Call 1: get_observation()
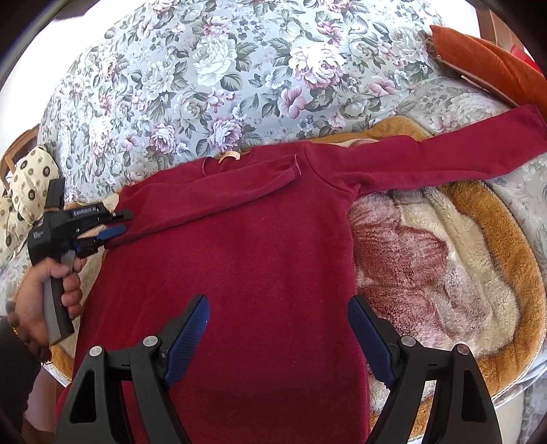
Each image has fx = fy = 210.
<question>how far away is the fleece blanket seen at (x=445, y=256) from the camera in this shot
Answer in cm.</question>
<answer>It's roughly 15.3 cm from the lens.</answer>
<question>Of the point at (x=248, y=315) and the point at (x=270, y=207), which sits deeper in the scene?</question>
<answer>The point at (x=270, y=207) sits farther back.</answer>
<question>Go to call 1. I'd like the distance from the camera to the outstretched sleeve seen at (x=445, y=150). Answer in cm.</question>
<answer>Roughly 21.2 cm from the viewpoint.</answer>
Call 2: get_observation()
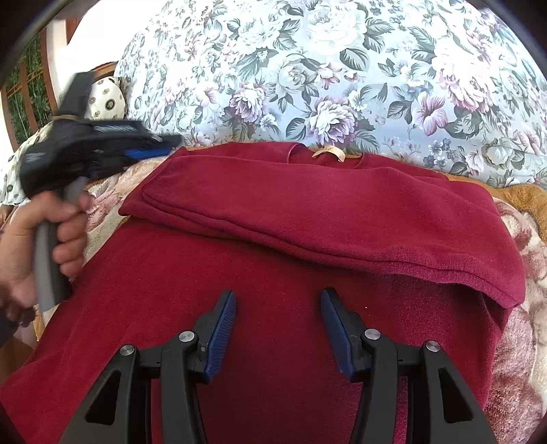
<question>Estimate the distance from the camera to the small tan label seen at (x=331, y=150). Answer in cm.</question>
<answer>About 25.6 cm.</answer>
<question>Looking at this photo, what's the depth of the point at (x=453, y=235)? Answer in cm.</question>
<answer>The point at (x=453, y=235) sits about 10.6 cm away.</answer>
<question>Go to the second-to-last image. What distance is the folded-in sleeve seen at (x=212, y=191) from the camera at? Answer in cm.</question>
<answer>Close to 29.8 cm.</answer>
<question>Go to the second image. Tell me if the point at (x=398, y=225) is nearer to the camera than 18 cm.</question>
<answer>Yes.</answer>
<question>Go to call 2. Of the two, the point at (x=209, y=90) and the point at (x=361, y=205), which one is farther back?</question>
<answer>I'd go with the point at (x=209, y=90).</answer>
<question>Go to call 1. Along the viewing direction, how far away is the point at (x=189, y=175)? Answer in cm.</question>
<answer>Close to 36.8 cm.</answer>
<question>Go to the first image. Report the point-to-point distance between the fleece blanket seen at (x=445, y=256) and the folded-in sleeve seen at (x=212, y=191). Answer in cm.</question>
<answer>Best guess: 30.6 cm.</answer>
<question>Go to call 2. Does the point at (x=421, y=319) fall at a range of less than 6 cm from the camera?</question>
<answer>No.</answer>
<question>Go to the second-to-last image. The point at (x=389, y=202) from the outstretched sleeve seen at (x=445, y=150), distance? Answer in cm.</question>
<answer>About 14.3 cm, straight-line.</answer>
